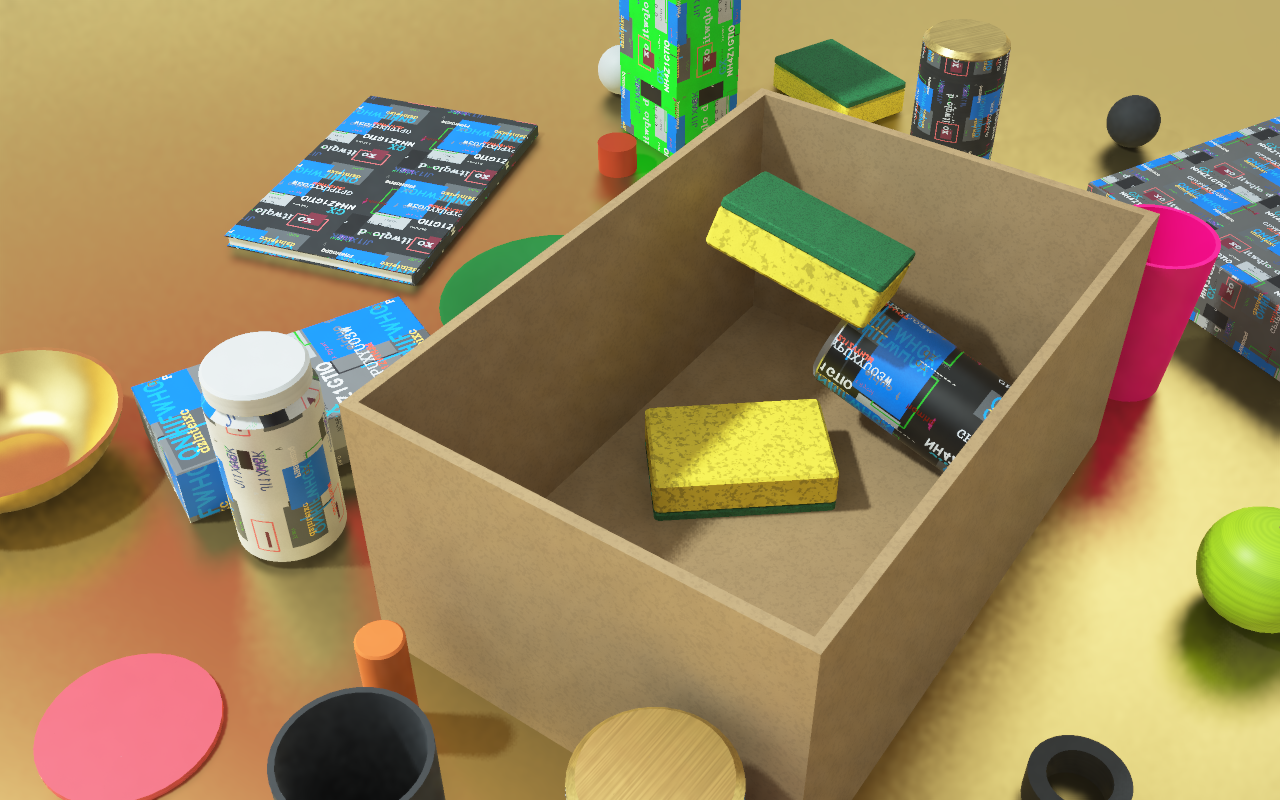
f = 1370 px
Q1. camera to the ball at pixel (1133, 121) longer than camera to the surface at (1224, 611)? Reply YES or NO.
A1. YES

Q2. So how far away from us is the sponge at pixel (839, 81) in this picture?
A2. 118 centimeters

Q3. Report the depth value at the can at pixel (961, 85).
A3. 103 centimeters

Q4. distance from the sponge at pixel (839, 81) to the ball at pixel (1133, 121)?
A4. 24 centimeters

